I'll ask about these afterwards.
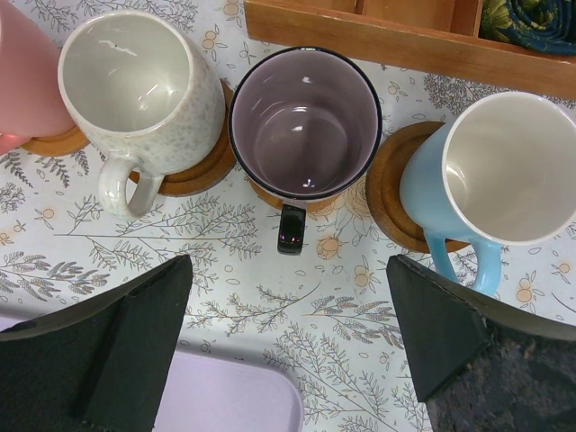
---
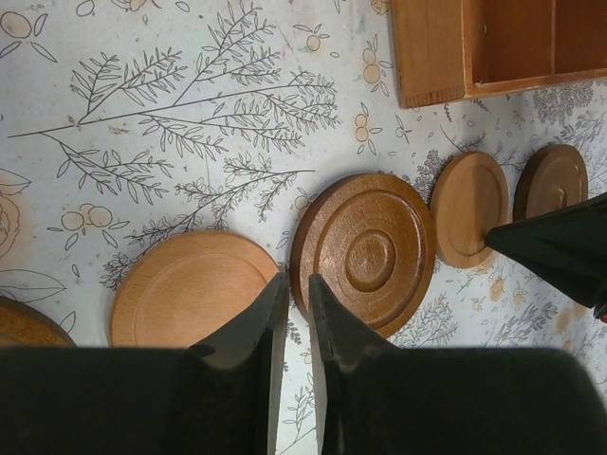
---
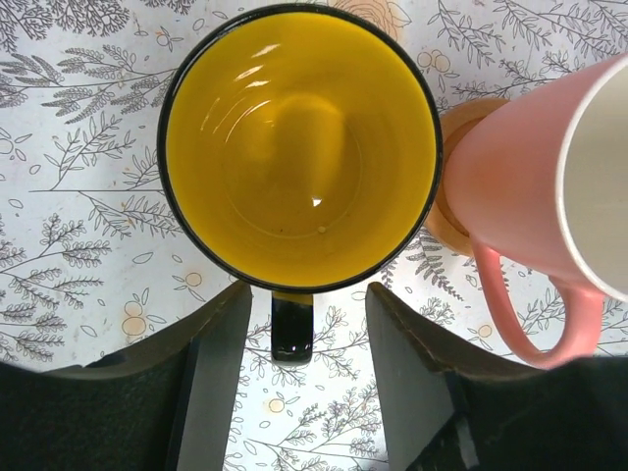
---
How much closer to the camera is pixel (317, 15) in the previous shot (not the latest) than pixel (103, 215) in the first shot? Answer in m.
0.091 m.
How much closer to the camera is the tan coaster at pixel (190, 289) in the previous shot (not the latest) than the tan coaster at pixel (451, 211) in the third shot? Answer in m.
0.032 m.
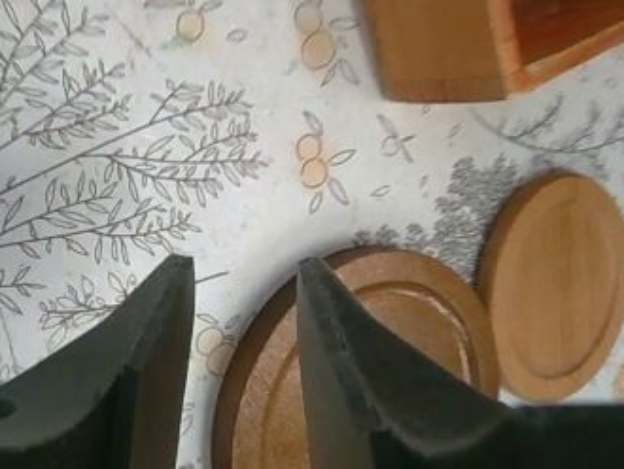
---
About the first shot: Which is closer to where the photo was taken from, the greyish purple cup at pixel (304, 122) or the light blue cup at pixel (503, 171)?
The light blue cup.
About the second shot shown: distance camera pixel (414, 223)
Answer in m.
~0.244 m.
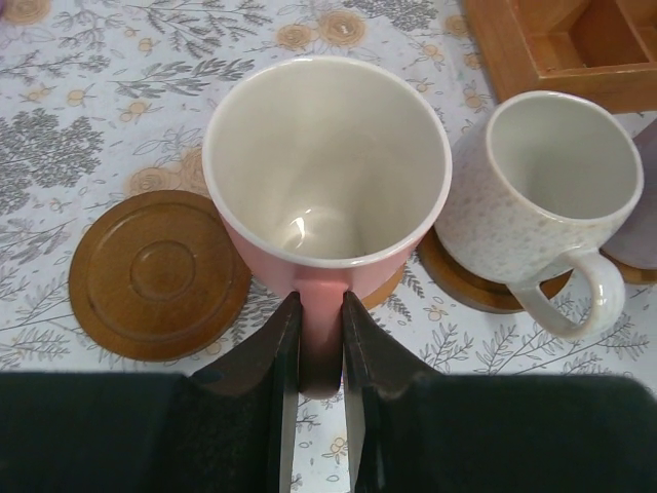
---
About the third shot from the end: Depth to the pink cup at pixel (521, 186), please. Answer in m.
~0.127 m.
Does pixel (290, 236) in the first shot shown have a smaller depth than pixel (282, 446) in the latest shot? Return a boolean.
False
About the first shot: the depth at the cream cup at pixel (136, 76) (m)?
~0.252 m.
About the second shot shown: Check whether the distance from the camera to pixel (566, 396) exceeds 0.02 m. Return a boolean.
True
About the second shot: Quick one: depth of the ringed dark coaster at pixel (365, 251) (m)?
~0.231 m.
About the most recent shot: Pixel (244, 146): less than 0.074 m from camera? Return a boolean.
False
